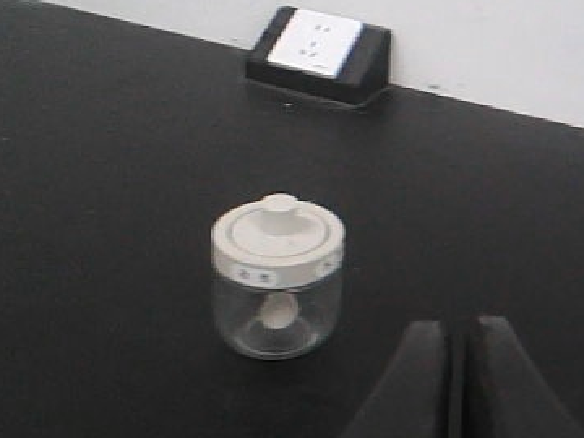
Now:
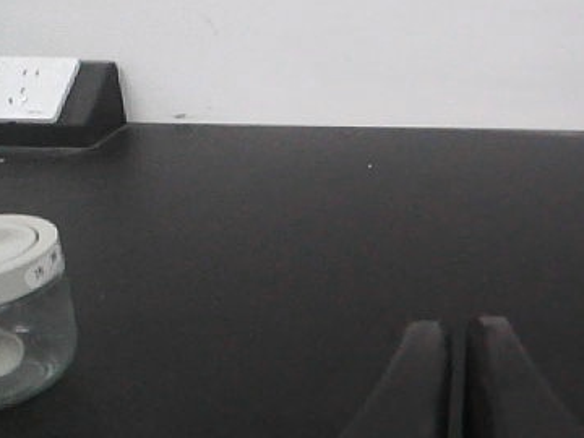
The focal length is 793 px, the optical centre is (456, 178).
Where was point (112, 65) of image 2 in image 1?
[388, 32]
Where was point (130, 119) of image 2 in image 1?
[392, 81]
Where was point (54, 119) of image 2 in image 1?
[334, 75]
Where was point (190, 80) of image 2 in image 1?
[450, 57]
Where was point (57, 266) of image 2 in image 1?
[339, 262]
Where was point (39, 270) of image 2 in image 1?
[327, 264]
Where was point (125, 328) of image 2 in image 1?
[372, 305]
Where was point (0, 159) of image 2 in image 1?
[287, 104]
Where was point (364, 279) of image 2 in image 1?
[573, 308]
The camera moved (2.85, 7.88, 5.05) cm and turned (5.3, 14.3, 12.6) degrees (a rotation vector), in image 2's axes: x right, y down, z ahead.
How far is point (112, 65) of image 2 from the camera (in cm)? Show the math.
Same point in image 1: (388, 32)
Lens distortion: small
Corrected for the turn = (388, 32) rotated by (-5.3, -14.3, -12.6) degrees = (159, 142)
Disparity in y = 142 - 65 = 77 px
Pixels from centre = 142 - 178 = -36 px
Depth = (focal length * move down - pixels from centre * move ahead) / disparity = (793 * 7.88 - (-36) * 5.05) / 77 = (6248.84 - (-181.8)) / 77 = 6430.64 / 77 = 83.5 cm
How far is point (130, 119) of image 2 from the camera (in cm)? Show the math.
Same point in image 1: (392, 81)
Lens distortion: small
Corrected for the turn = (392, 81) rotated by (-5.3, -14.3, -12.6) degrees = (174, 191)
Disparity in y = 191 - 119 = 72 px
Pixels from centre = 191 - 178 = 13 px
Depth = (focal length * move down - pixels from centre * move ahead) / disparity = (793 * 7.88 - 13 * 5.05) / 72 = (6248.84 - 65.65) / 72 = 6183.19 / 72 = 85.9 cm
